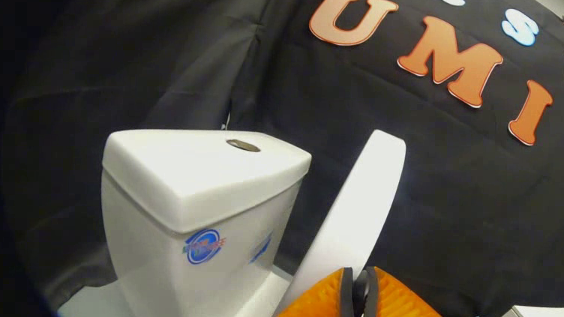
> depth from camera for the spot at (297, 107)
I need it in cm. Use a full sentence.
Along the camera's viewing axis, the spot at (297, 107) is 111.8 centimeters out.
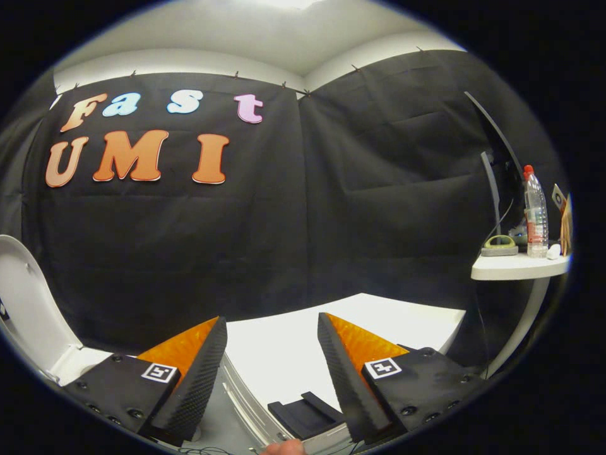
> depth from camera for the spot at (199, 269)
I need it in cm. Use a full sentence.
Along the camera's viewing axis, the spot at (199, 269) is 95.3 centimeters out.
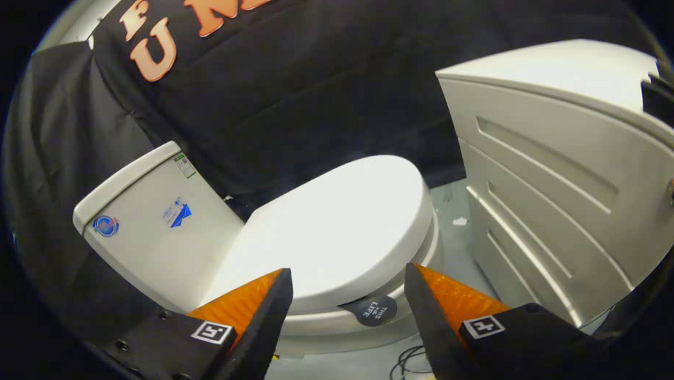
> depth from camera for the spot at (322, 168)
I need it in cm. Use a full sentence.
Along the camera's viewing axis, the spot at (322, 168) is 123.2 centimeters out.
